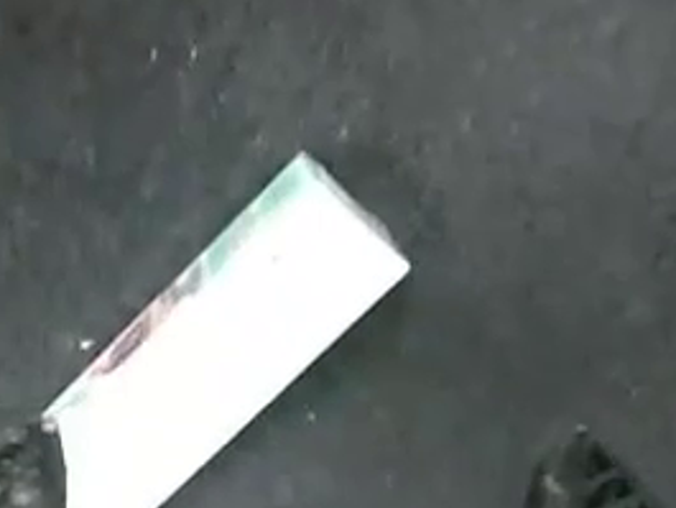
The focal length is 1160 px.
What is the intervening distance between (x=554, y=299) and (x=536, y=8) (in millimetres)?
38

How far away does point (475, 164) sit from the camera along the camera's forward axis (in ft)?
0.51

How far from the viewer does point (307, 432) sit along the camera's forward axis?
6.39 inches

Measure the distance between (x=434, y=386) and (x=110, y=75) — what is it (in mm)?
61

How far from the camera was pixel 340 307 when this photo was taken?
147 millimetres

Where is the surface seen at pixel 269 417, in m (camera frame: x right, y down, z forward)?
(-0.009, 0.023, 0.161)

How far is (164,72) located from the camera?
14.4cm

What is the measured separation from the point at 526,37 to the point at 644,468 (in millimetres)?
63

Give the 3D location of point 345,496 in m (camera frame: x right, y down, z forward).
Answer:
(0.001, 0.035, 0.166)

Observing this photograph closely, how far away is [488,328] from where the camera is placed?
0.16 metres

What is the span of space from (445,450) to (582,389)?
0.02 m

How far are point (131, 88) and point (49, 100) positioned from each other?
0.01 metres

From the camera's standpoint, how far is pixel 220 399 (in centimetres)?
14.7

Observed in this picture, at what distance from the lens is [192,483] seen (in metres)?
0.16

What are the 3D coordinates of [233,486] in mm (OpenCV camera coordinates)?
(-15, 33, 163)

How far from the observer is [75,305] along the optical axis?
0.15m

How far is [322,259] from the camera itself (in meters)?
0.15

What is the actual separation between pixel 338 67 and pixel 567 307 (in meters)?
0.04
